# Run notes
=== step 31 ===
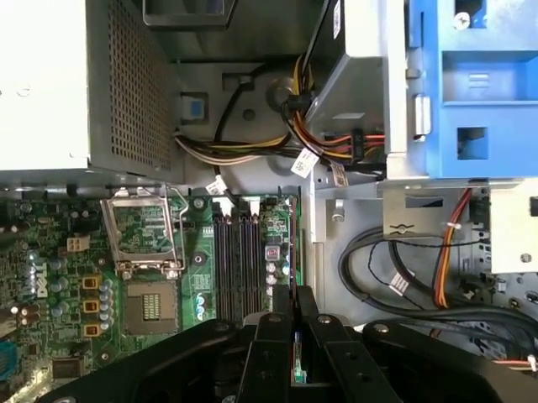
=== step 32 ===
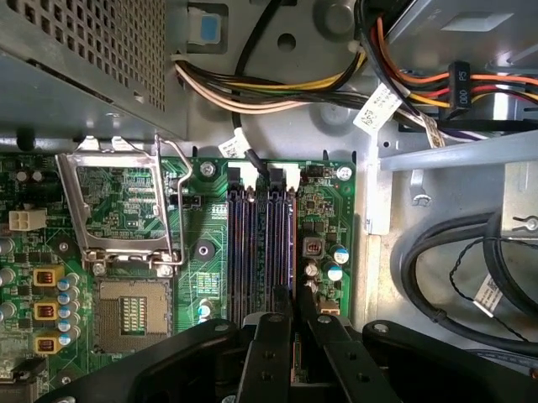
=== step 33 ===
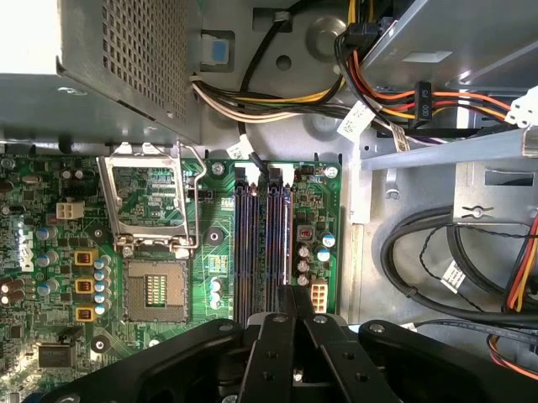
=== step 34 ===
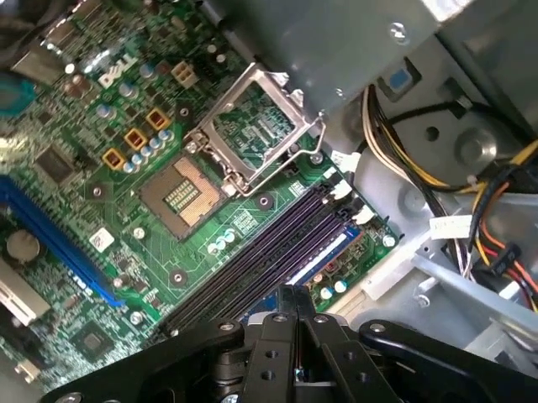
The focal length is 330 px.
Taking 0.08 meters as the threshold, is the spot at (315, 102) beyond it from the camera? Yes
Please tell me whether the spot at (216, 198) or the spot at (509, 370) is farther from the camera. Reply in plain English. Between the spot at (216, 198) and the spot at (509, 370), the one lying at greater depth is the spot at (216, 198).
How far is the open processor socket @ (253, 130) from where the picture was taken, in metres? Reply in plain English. The depth of the open processor socket @ (253, 130) is 0.209 meters.
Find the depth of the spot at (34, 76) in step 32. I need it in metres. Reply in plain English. The image puts the spot at (34, 76) in step 32 at a depth of 0.066 meters.
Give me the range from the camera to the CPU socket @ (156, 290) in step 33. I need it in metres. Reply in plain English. The z-distance from the camera to the CPU socket @ (156, 290) in step 33 is 0.216 meters.
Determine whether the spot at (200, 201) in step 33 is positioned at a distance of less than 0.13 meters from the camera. No
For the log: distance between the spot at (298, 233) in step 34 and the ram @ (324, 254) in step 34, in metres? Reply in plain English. The straight-line distance between the spot at (298, 233) in step 34 and the ram @ (324, 254) in step 34 is 0.025 meters.
